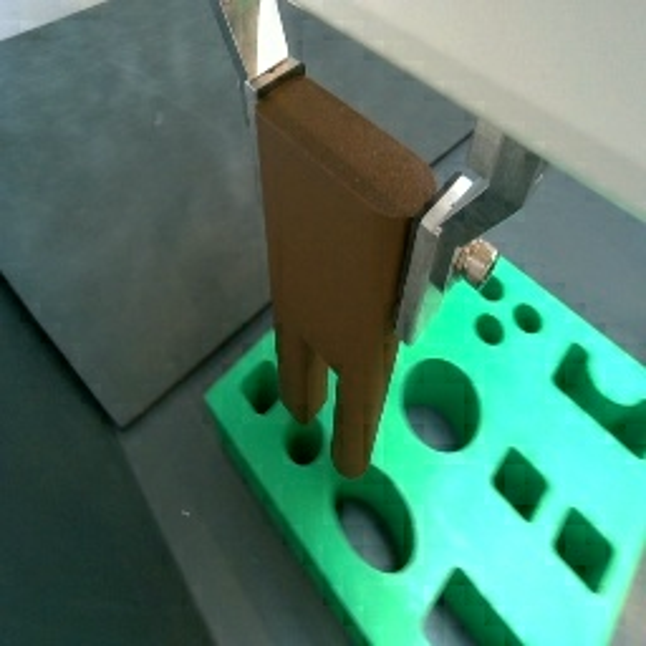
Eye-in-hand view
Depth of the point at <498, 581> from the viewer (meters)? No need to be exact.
0.21 m

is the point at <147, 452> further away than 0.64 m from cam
no

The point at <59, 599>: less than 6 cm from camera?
no

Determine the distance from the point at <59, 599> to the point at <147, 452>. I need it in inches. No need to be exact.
6 in

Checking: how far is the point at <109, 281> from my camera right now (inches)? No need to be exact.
11 in

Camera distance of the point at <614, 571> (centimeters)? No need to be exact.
21 cm

